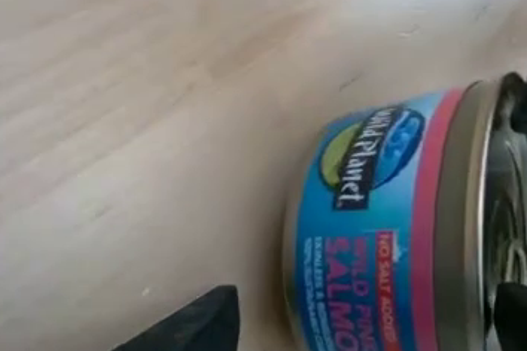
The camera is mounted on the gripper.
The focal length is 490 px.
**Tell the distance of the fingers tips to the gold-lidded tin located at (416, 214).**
1.0 in

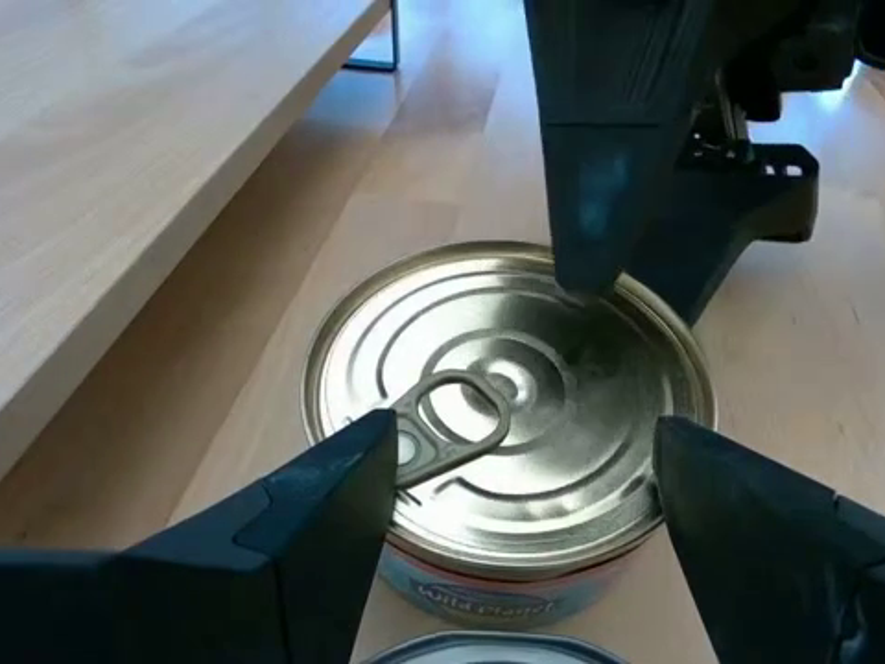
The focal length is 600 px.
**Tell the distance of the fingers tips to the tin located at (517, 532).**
0.6 in

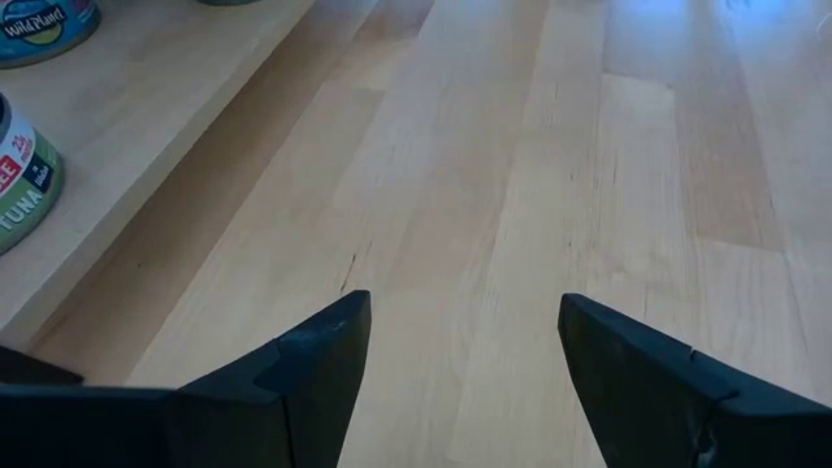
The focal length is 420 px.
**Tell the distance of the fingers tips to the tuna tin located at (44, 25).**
11.0 in

